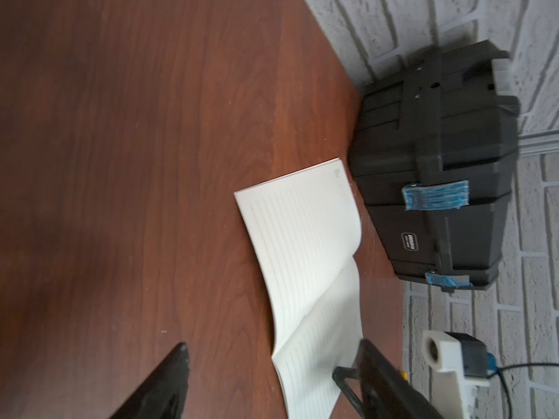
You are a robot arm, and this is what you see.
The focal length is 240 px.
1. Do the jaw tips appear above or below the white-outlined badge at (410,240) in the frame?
In the frame, the jaw tips are below the white-outlined badge at (410,240).
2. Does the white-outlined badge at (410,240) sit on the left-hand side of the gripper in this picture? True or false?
false
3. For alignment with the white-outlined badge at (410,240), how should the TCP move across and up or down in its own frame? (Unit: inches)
The alignment correction needed for the white-outlined badge at (410,240) in gripper coordinates is 9 inches to the right and 6 inches down.
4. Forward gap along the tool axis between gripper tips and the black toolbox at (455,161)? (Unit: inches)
Depth-wise, along the approach, the black toolbox at (455,161) lies in front of the fingers by 8 inches.
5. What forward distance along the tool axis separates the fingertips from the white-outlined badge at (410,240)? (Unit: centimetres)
Projected onto the approach axis, the distance from the fingertips to the white-outlined badge at (410,240) comes to 29 centimetres.
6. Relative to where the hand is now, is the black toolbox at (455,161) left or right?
Relative to the end effector, the black toolbox at (455,161) falls on the right.
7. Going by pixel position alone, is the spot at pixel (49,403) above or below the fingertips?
The spot at pixel (49,403) appears below the fingertips in the camera image.
